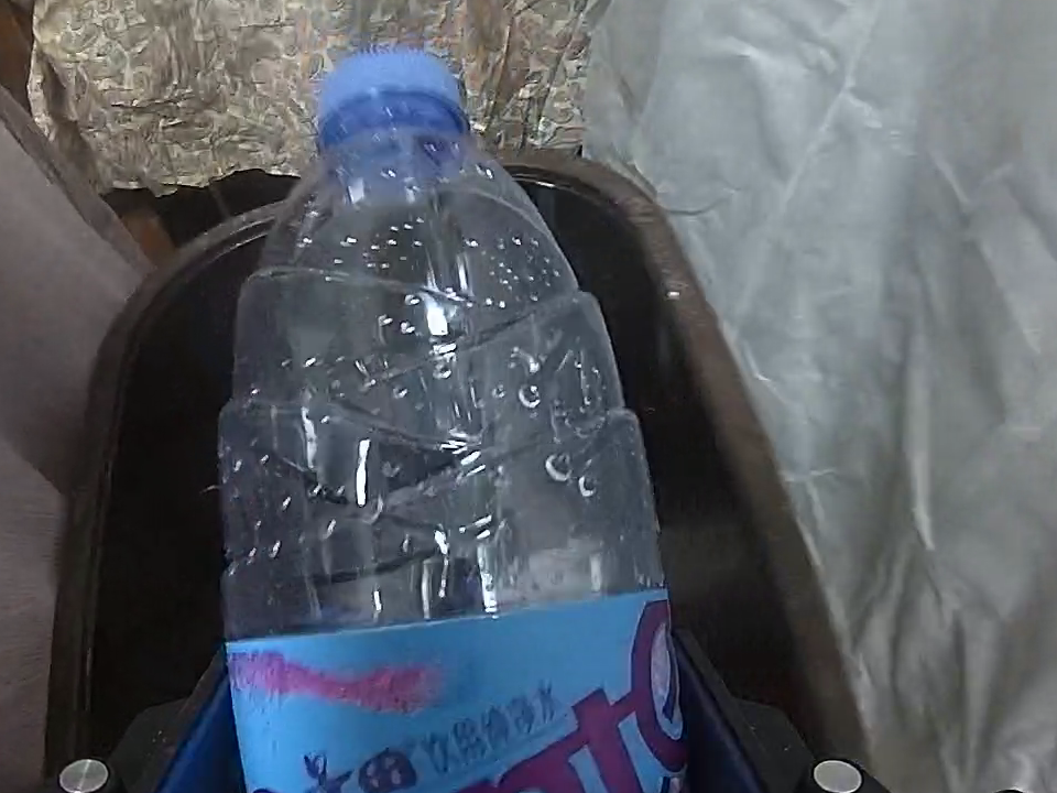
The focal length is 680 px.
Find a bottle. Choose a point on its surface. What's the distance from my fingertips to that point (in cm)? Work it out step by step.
Where the fingertips would meet: at (467, 652), depth ≈ 12.9 cm
Bottle: at (456, 696), depth ≈ 7.4 cm
Forward = object depth − fingertip depth = 7.4 − 12.9 = -5.5 cm
Right of the fingertips ≈ -0.2 cm
Down from the fingertips ≈ -1.0 cm
Distance = √(forward² + right² + down²) = √((-5.5)² + (-0.2)² + (-1.0)²) = 5.6 cm
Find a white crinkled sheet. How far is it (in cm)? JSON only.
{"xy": [969, 55], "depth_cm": 14.4}
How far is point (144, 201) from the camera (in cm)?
65.8
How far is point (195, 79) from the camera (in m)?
0.555
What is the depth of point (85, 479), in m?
0.202
